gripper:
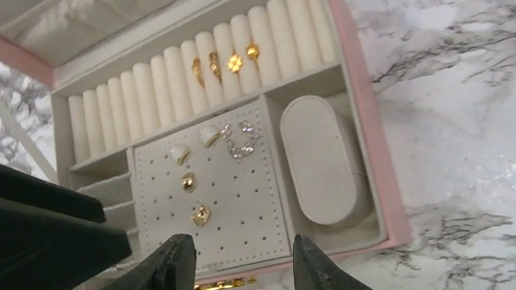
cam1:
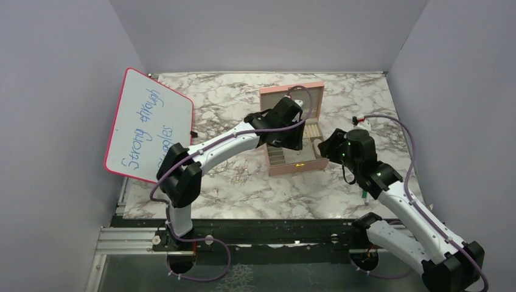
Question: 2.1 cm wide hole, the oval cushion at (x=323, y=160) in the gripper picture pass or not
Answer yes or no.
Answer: No

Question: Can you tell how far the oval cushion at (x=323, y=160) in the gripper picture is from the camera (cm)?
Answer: 22.0

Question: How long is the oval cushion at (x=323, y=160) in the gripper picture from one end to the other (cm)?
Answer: 7.4

